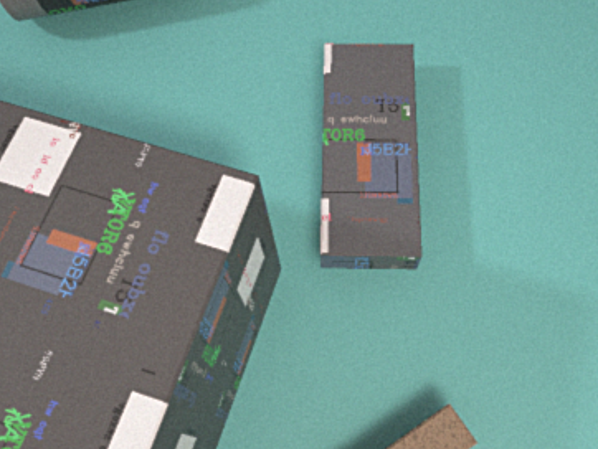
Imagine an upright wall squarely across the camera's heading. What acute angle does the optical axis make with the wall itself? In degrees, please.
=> 22
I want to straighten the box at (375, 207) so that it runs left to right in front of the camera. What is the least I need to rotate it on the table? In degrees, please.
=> 88
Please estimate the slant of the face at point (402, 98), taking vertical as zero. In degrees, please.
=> 90
